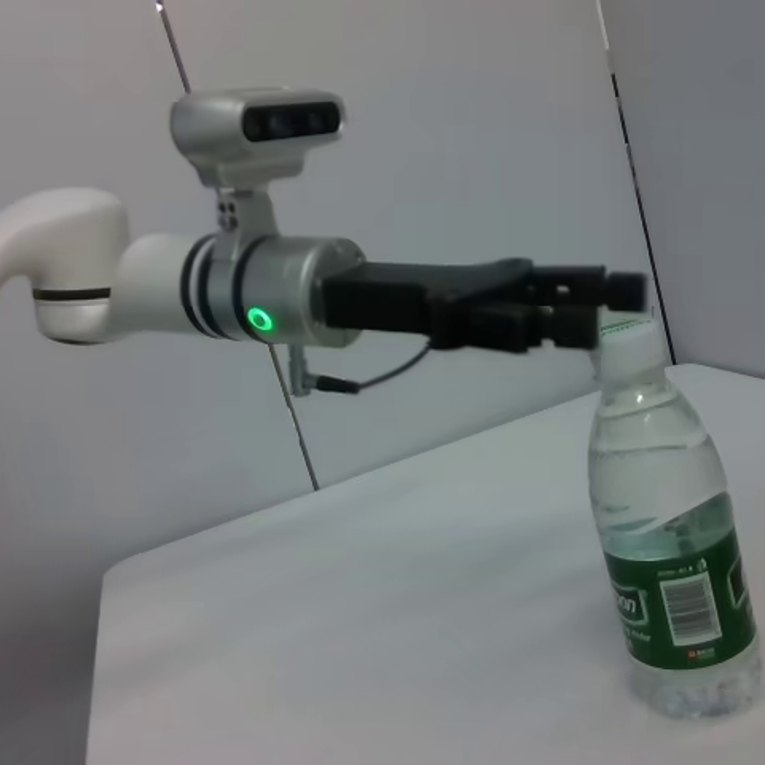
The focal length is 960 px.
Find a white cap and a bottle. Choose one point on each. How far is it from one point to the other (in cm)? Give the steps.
White cap: pixel (633, 349), depth ≈ 41.4 cm
Bottle: pixel (659, 485), depth ≈ 40.9 cm
Offset in the image plane ≈ 5.8 cm
Depth offset = 41.4 - 40.9 = 0.5 cm
Distance = √(offset in the image plane² + depth offset²) = √(5.8² + 0.5²) = 5.8 cm
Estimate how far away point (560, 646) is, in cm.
52.8
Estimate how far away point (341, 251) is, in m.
0.484
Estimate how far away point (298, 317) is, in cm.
47.6
